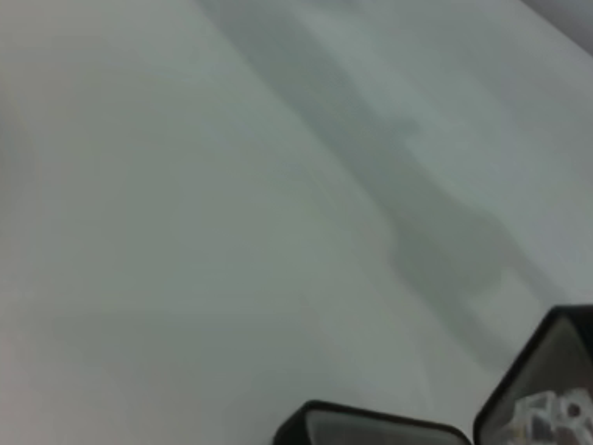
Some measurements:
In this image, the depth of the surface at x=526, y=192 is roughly 47cm.
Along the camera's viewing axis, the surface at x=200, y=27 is 38cm out.
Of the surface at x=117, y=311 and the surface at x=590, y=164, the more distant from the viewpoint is the surface at x=590, y=164.
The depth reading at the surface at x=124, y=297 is 26cm.
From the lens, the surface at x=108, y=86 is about 32cm away.
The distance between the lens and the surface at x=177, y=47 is 36cm.
